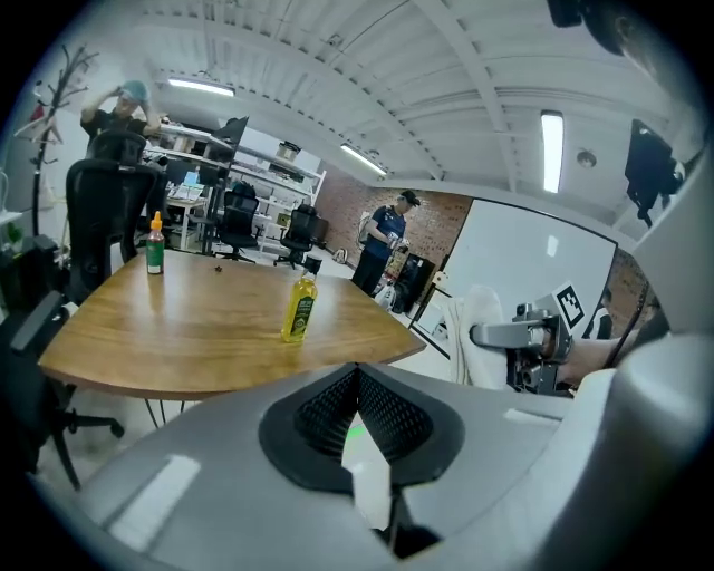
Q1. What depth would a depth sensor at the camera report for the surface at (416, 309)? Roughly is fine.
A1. 9 feet

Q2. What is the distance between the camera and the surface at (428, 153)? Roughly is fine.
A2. 8 feet

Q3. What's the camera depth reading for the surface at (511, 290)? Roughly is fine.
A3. 3 feet

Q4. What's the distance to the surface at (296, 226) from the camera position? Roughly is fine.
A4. 10 feet

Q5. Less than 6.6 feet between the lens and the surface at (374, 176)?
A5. no

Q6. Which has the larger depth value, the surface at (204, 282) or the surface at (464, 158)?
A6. the surface at (464, 158)

